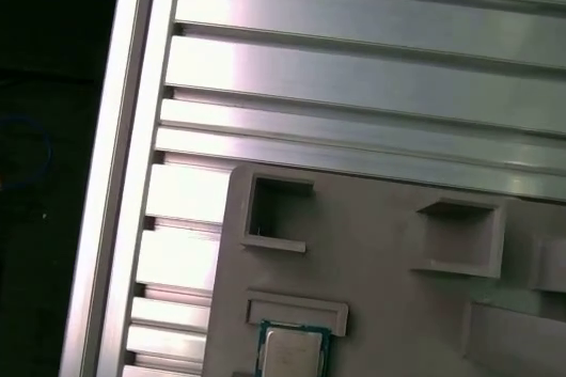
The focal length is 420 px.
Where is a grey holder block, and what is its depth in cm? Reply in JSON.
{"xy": [264, 307], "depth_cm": 23.1}
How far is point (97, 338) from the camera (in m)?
0.251
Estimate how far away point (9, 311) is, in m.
1.126
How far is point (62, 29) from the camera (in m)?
1.154
